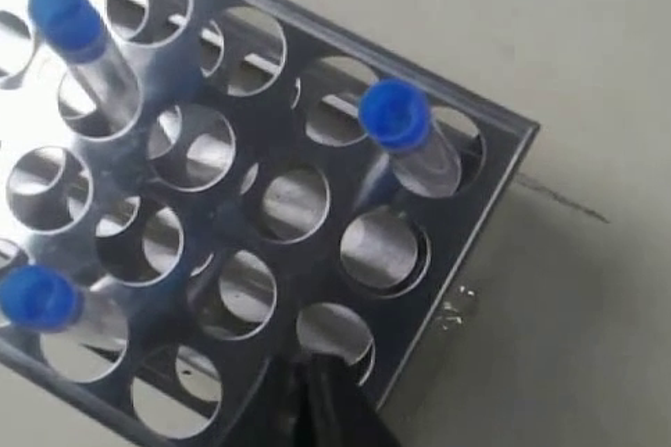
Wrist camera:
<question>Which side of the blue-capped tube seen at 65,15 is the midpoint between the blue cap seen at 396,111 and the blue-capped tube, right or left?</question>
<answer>right</answer>
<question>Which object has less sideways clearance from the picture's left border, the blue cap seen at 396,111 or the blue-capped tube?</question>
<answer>the blue-capped tube</answer>
